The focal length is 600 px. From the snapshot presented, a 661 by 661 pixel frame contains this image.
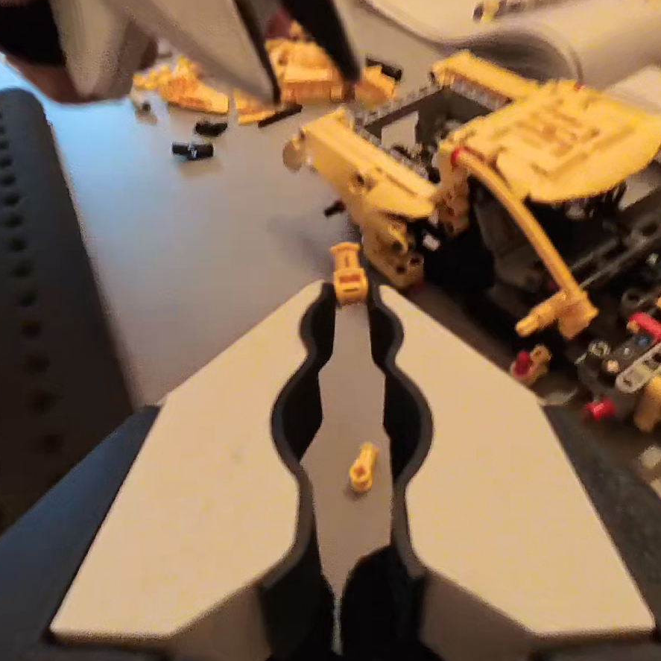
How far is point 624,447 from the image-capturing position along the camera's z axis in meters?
0.209

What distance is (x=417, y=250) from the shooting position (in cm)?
27.6

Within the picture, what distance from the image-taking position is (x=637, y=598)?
64 millimetres

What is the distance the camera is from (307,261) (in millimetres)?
299

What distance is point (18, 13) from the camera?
173mm

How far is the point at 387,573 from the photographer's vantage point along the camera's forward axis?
0.191 metres

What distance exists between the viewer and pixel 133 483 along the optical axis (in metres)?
0.083

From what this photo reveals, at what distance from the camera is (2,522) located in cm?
20.1

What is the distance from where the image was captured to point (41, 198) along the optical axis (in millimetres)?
332
